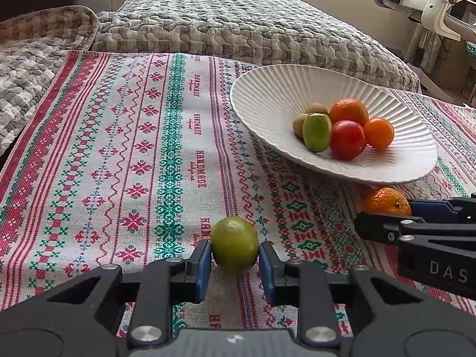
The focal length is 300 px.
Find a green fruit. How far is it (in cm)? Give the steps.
Pixel: (233, 236)
Edges: (229, 216), (240, 274)
Apparent size = sqrt((240 - 229)^2 + (274 - 216)^2) = 59 px
Real size ≈ 3.2 cm
Depth = focal length * real size / apparent size = 300 * 3.2 / 59 = 16.3 cm
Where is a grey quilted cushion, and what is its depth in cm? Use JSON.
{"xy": [257, 28], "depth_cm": 41.5}
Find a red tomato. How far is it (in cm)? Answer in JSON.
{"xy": [347, 143], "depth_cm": 24.9}
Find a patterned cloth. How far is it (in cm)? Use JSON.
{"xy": [134, 154], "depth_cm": 24.3}
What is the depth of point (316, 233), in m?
0.201
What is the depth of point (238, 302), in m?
0.159
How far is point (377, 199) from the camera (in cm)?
18.2
